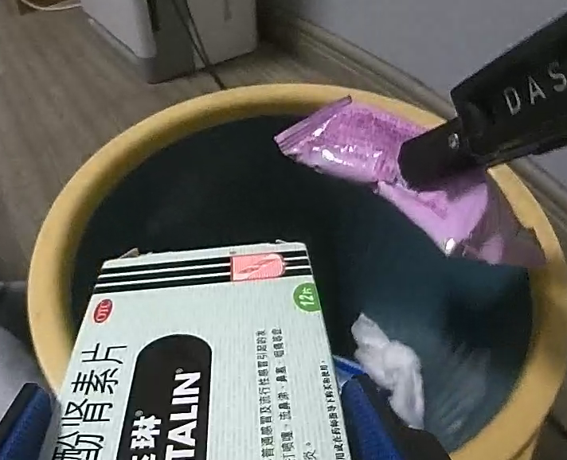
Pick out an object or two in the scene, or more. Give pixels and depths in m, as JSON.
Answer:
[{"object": "medicine box", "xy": [199, 454], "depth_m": 0.094}]

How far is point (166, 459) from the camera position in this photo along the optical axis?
93 millimetres

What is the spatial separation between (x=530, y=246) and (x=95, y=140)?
0.677m

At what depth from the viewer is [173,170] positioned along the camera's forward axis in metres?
0.292

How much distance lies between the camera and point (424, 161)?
175 millimetres

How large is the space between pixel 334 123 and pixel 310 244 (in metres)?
0.180

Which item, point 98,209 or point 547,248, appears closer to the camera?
point 547,248

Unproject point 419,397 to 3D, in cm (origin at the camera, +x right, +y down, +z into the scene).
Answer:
(10.2, 11.9, 33.4)

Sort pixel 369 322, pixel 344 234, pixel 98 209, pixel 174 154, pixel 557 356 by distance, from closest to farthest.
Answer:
pixel 557 356 → pixel 98 209 → pixel 174 154 → pixel 344 234 → pixel 369 322

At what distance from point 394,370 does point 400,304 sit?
51 mm

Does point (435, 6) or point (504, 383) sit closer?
point (504, 383)

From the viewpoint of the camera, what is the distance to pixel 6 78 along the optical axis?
0.873 meters

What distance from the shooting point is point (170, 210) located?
11.88 inches

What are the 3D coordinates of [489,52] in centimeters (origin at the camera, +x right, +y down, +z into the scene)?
(27.4, -22.9, 57.0)

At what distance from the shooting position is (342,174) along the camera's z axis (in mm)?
206

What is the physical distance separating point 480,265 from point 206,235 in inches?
7.16

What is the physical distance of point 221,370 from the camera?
0.115 meters

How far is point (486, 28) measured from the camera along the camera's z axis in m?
0.555
